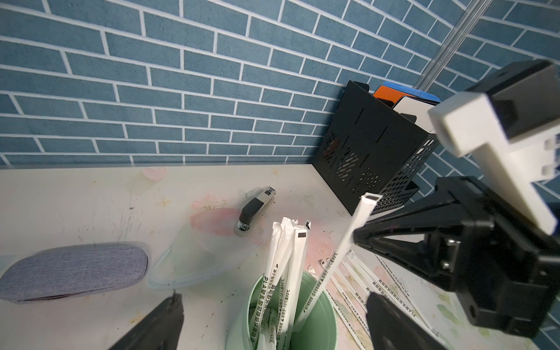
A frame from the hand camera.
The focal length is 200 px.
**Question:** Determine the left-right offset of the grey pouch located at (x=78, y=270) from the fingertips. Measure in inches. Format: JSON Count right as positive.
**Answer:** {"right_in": -11.0}

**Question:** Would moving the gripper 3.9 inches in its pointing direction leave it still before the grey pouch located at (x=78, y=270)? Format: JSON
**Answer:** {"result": true}

